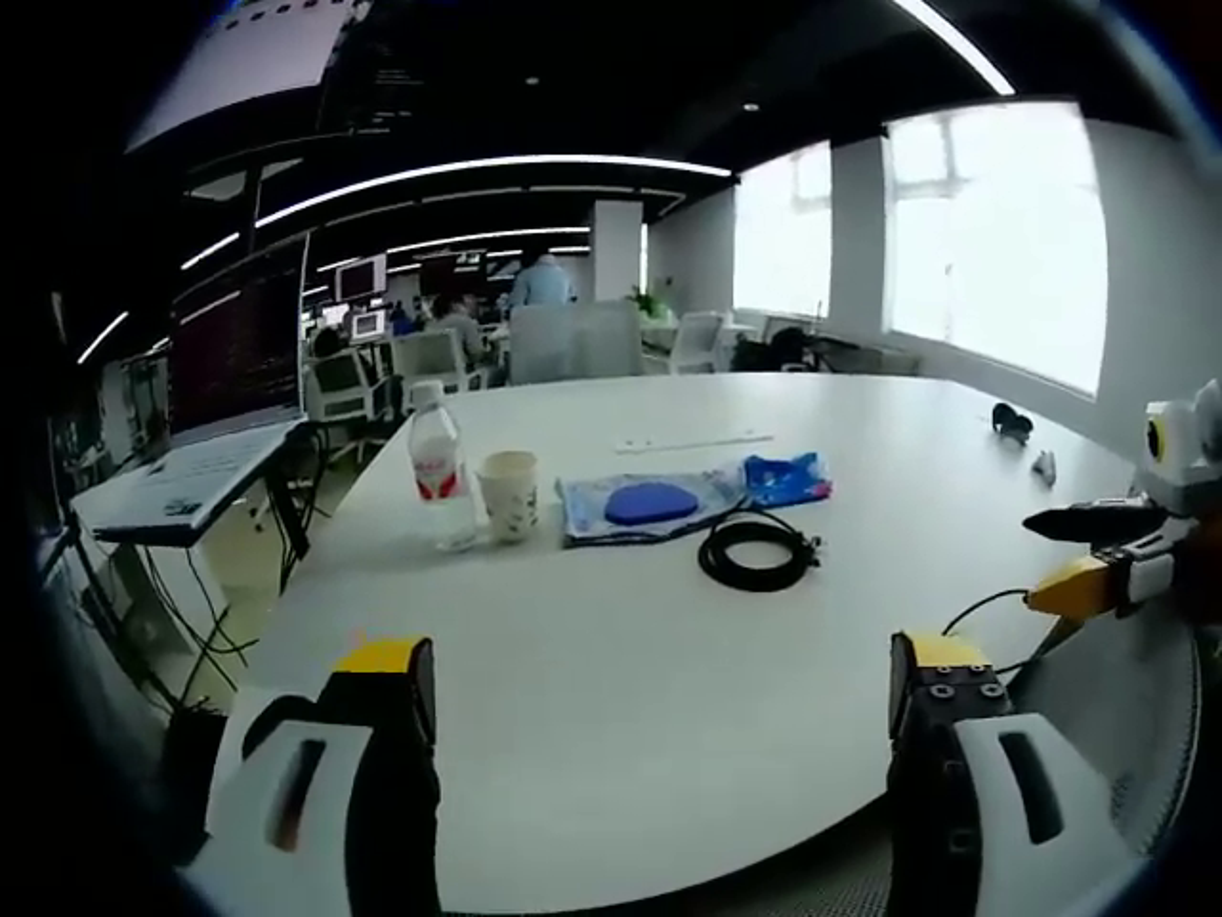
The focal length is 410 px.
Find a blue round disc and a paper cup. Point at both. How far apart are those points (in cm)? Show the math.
Blue round disc: pixel (638, 505), depth ≈ 46.3 cm
Paper cup: pixel (516, 495), depth ≈ 39.1 cm
Difference across the image ≈ 12.2 cm
Depth difference = 46.3 - 39.1 = 7.2 cm
Distance = √(difference across the image² + depth difference²) = √(12.2² + 7.2²) = 14.2 cm
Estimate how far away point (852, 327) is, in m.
2.84
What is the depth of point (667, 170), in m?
4.13
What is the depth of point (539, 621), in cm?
31.1
